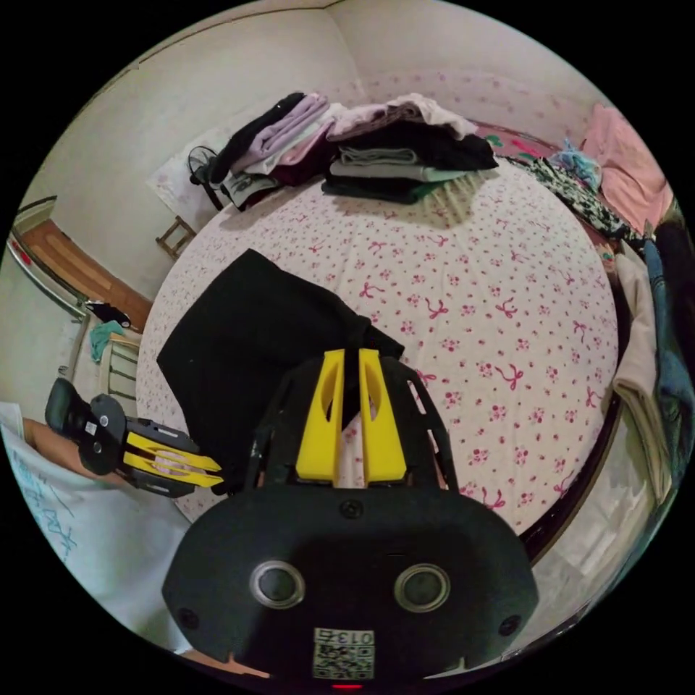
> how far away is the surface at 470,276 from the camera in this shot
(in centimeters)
~22.9 cm
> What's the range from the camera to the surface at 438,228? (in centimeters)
~27.7 cm
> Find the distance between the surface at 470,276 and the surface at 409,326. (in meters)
~0.115 m
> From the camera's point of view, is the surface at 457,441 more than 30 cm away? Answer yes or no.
no
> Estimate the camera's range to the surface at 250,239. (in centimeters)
~44.3 cm
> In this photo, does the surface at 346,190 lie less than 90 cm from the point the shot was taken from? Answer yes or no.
yes
